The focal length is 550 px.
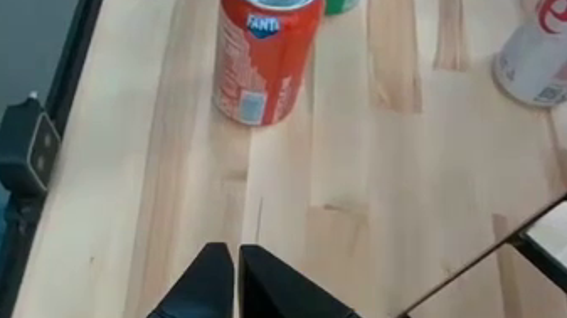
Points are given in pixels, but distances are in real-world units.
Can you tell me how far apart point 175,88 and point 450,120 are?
0.217m

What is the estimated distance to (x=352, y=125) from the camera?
44.0cm

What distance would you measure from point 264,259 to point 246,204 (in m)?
0.296

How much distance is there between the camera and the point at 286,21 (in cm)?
33.0

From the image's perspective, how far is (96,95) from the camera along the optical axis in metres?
0.416

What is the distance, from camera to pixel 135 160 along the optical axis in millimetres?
393

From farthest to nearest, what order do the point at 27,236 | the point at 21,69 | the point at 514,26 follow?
1. the point at 21,69
2. the point at 514,26
3. the point at 27,236

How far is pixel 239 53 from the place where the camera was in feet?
1.152

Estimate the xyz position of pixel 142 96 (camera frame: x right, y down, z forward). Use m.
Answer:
(-0.112, -0.049, 0.422)

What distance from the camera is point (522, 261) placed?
0.404 metres

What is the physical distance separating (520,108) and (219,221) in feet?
0.861

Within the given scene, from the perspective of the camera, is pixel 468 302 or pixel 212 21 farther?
pixel 212 21

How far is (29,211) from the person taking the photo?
356mm

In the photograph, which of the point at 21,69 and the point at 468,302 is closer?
the point at 468,302

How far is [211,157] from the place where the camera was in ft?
1.330

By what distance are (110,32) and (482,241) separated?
0.330 metres

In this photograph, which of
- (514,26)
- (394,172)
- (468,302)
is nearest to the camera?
(468,302)

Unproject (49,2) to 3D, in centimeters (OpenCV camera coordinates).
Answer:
(-69.0, -46.5, 154.5)

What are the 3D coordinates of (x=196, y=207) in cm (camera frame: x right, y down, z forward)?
(-6.2, 3.4, 38.3)

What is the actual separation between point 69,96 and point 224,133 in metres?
0.126

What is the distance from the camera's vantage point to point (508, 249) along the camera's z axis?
406 millimetres

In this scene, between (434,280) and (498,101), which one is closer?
(434,280)

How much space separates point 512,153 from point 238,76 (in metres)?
0.224
